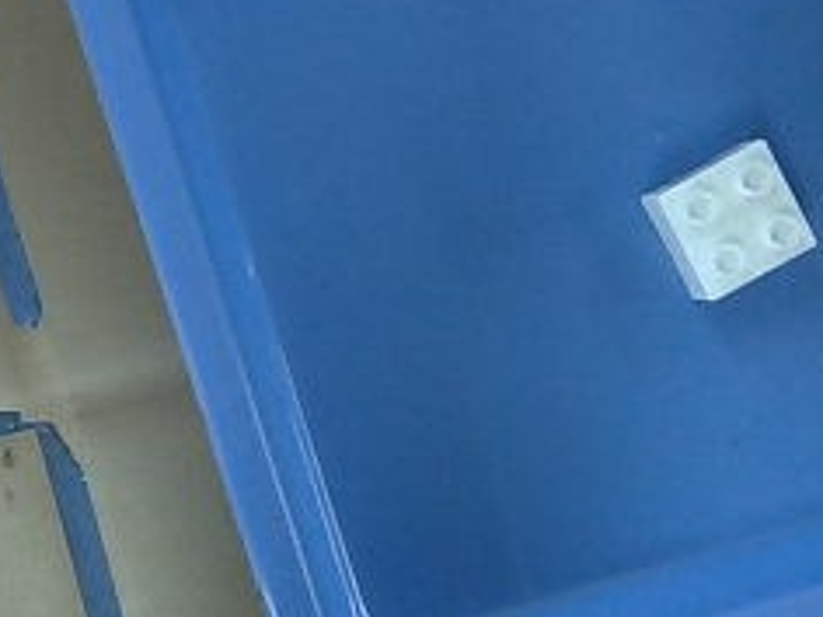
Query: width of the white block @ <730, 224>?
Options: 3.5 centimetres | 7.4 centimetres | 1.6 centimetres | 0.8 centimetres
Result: 3.5 centimetres
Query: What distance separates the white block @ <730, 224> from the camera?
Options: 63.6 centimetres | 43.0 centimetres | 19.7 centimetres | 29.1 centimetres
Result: 43.0 centimetres
